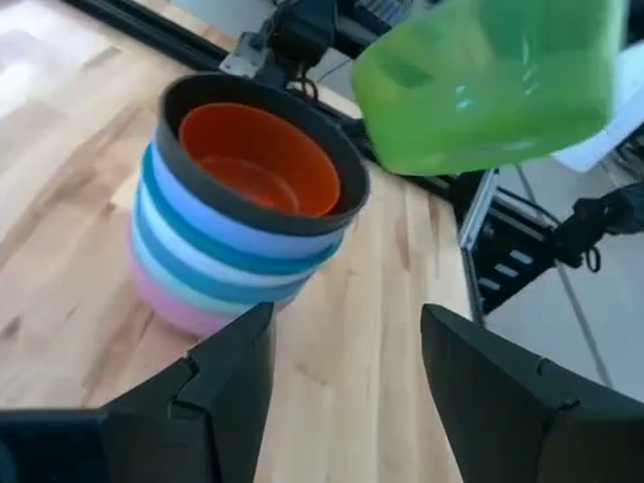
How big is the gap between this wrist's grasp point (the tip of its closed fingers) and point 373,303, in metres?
0.396

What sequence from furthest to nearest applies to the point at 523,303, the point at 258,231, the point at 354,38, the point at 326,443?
the point at 523,303, the point at 354,38, the point at 326,443, the point at 258,231

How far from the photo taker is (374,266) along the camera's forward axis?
54.5cm

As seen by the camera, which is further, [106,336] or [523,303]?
[523,303]

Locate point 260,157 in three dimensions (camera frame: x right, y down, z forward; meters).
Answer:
(-0.050, -0.068, 0.355)

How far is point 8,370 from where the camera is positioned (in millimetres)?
283

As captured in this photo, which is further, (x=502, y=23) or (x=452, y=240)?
(x=452, y=240)

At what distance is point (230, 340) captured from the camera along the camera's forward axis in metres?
0.082

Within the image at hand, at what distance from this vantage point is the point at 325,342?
1.404 ft

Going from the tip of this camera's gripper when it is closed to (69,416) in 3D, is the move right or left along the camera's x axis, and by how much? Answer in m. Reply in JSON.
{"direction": "left", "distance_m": 0.028}

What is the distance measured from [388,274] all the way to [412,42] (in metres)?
0.400

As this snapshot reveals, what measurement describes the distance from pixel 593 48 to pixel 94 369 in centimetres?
34.4

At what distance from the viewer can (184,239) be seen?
0.267 meters

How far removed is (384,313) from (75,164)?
361mm

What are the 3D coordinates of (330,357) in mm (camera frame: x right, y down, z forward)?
(8, 112, 420)

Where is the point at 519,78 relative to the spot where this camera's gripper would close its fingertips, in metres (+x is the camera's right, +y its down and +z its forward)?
(0.061, -0.076, 0.042)

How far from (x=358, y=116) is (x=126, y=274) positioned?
0.555 m

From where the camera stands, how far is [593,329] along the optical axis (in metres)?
2.376

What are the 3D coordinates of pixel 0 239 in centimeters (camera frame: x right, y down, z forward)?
(-25.9, -0.2, 33.9)

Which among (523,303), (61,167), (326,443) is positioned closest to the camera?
(326,443)

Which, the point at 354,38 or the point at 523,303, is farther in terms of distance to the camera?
the point at 523,303

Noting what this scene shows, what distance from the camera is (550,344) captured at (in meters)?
2.097

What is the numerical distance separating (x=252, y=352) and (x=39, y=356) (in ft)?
0.965

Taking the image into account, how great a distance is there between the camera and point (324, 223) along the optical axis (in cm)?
26.2

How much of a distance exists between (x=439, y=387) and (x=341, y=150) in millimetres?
266

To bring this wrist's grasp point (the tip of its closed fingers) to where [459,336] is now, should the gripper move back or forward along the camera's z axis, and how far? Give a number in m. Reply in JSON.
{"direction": "back", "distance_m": 0.025}

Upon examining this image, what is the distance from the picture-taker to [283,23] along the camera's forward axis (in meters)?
0.586
